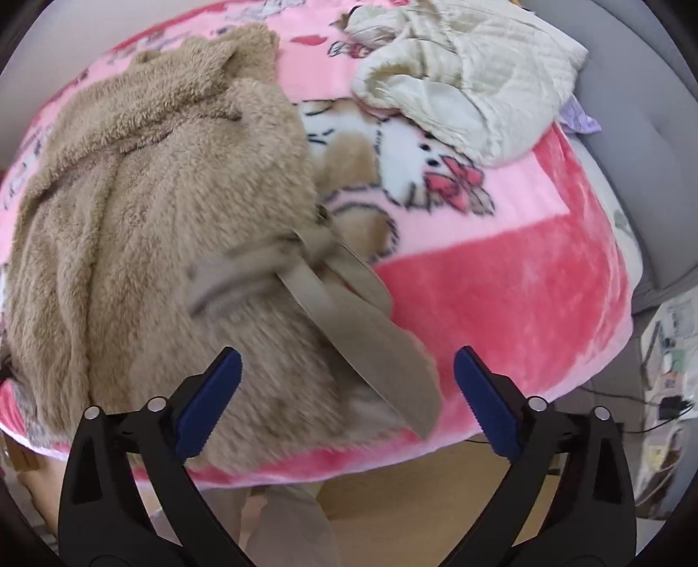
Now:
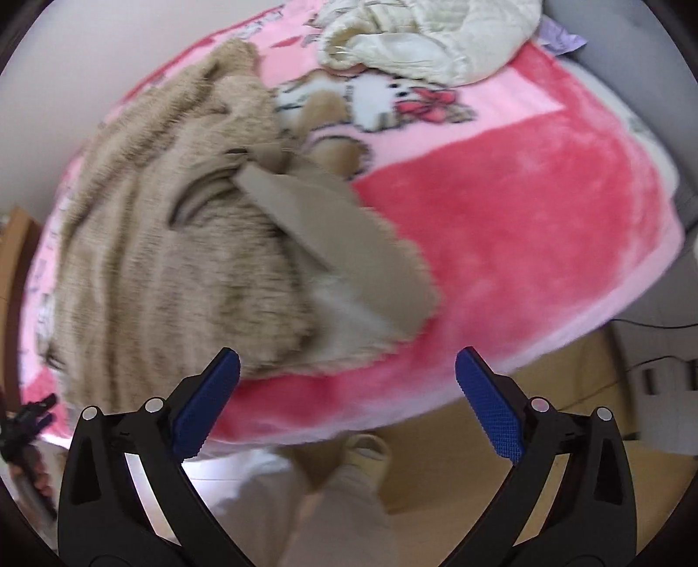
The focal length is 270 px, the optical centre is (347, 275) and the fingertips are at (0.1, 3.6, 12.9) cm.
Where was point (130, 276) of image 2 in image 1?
[109, 311]
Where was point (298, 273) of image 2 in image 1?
[336, 385]
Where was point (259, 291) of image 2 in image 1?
[300, 404]
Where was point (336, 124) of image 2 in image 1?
[367, 188]
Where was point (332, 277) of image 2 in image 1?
[364, 389]
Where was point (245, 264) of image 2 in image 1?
[287, 377]
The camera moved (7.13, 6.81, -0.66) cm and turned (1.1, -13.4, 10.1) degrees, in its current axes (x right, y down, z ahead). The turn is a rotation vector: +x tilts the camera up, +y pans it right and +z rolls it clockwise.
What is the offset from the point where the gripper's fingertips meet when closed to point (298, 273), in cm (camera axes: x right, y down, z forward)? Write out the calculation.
Same point in image 1: (336, 385)
Lens distortion: small
Without the rotation = (336, 385) rotated by (-1.1, 13.4, -10.1) degrees = (421, 389)
Shift in x = 421 - 298 = 123 px
Pixels from centre = 421 - 347 = 74 px
Depth = (focal length * move right - pixels from centre * move ahead) / shift = (270 * 7.13 - 74 * (-0.66)) / 123 = (1925.1 - (-48.84)) / 123 = 1973.94 / 123 = 16.0 cm
Right of the camera = (x - centre x) * depth / focal length = (298 - 347) * 16.0 / 270 = -2.9 cm
Down from the camera = (y - centre y) * depth / focal length = (273 - 275) * 16.0 / 270 = -0.1 cm
Offset = (right, down, depth) - fingertips = (-2.9, -0.1, 16.0) - (0.1, 3.6, 12.9) = (-3.0, -3.7, 3.1) cm
Between the fingers? no
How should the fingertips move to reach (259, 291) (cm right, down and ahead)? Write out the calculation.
Same point in image 1: (300, 404)
Lens distortion: small
Without the rotation = (300, 404) rotated by (-1.1, 13.4, -10.1) degrees = (387, 411)
Shift in x = 387 - 259 = 128 px
Pixels from centre = 387 - 347 = 40 px
Depth = (focal length * move right - pixels from centre * move ahead) / shift = (270 * 7.13 - 40 * (-0.66)) / 128 = (1925.1 - (-26.4)) / 128 = 1951.5 / 128 = 15.2 cm
Right of the camera: about -5.2 cm
Down from the camera: about 0.9 cm
Offset = (right, down, depth) - fingertips = (-5.2, 0.9, 15.2) - (0.1, 3.6, 12.9) = (-5.3, -2.7, 2.3) cm
Between the fingers? no
